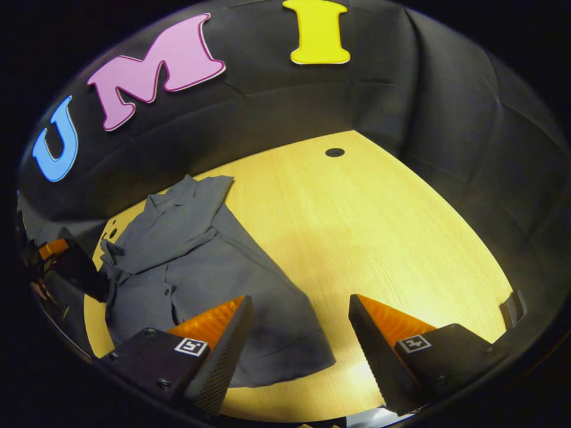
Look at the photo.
Q1. I'm trying to figure out if the yellow wooden table at (377, 238) or the grey button-up shirt at (193, 262) is closer to the camera. Which?
A) the yellow wooden table
B) the grey button-up shirt
A1. A

Q2. What's the distance to pixel (346, 203) from the camera position?
A) 3.7 centimetres
B) 17.0 centimetres
C) 36.4 centimetres
D) 8.0 centimetres
A2. C

Q3. Give the range difference of pixel (350, 92) relative to pixel (385, 316).
A) 7.5 centimetres
B) 16.2 centimetres
C) 35.0 centimetres
A3. C

Q4. what's the real distance the yellow wooden table at (377, 238) to pixel (344, 84)
A) 12.9 centimetres
B) 49.2 centimetres
C) 25.2 centimetres
D) 96.2 centimetres
A4. B

Q5. hey which is further back, pixel (425, 236) or pixel (331, 77)
A) pixel (331, 77)
B) pixel (425, 236)
A5. A

